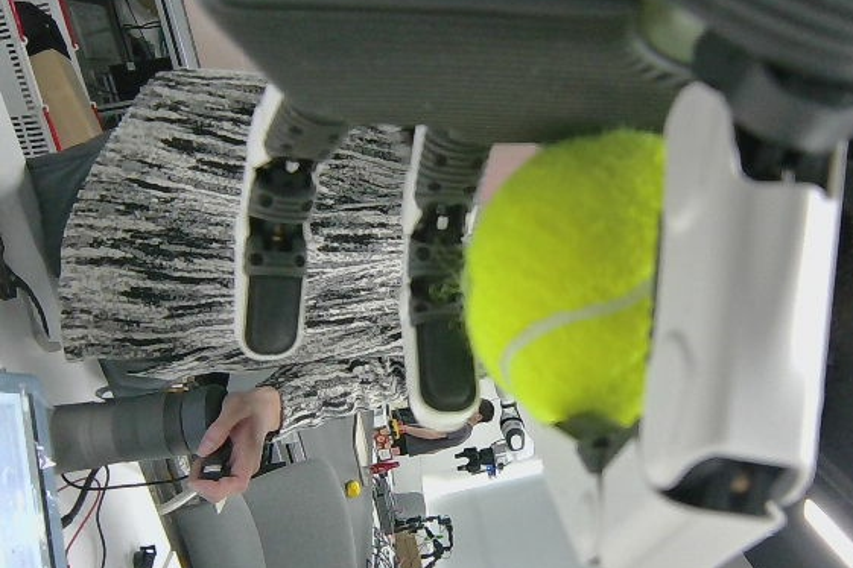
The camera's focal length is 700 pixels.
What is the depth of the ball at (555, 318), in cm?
10.4
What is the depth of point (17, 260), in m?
0.93
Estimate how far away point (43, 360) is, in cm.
94.3
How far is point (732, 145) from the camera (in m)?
0.07
